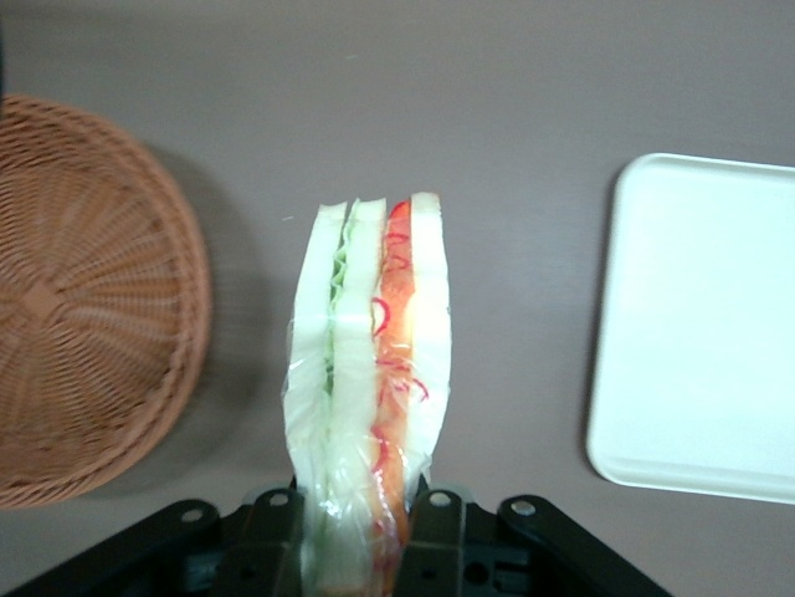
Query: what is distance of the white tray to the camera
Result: The z-distance from the camera to the white tray is 38.6 cm.
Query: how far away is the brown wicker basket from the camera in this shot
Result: From the lens, the brown wicker basket is about 37.5 cm away.
